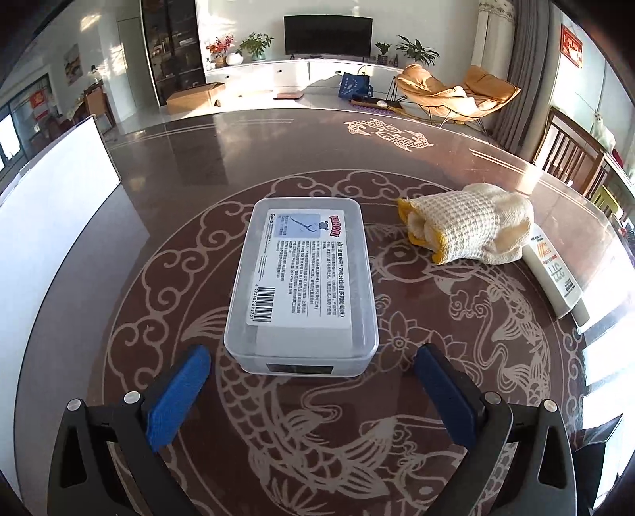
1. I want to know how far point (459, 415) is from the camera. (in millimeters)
The z-distance from the camera to point (459, 415) is 63 millimeters.
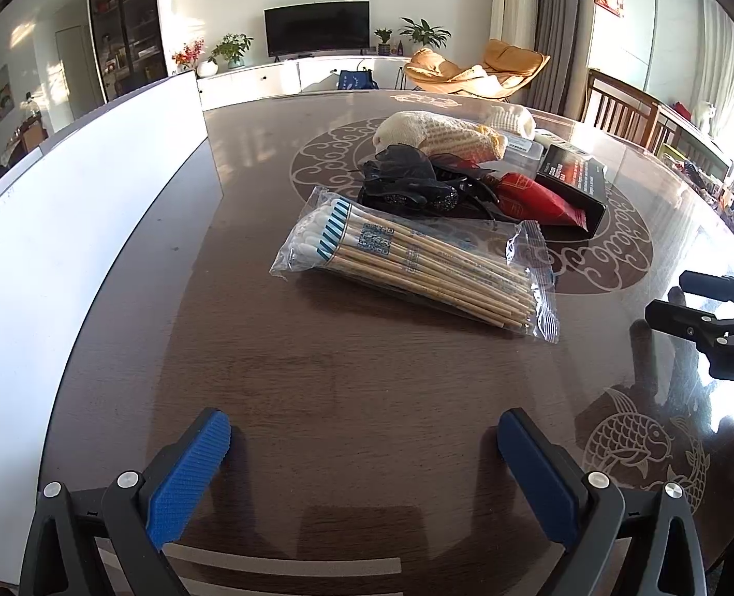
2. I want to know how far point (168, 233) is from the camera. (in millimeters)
The z-distance from the camera to point (168, 233) is 192 millimeters.
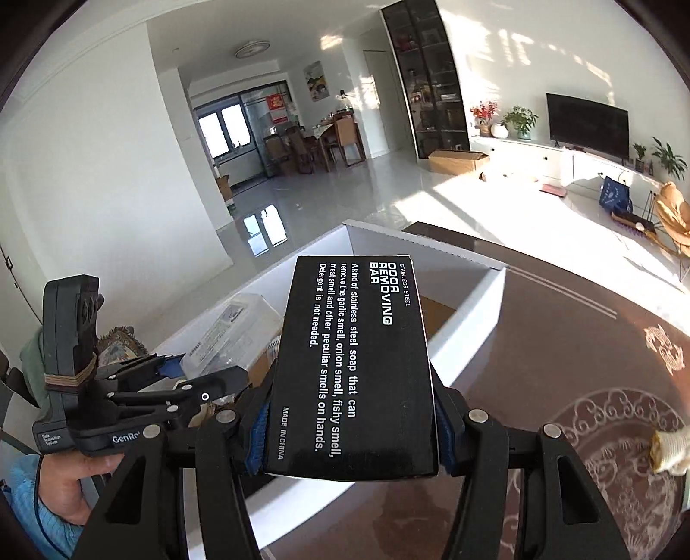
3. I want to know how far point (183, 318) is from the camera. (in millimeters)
The z-distance from the camera to point (183, 318) is 1593 millimeters.
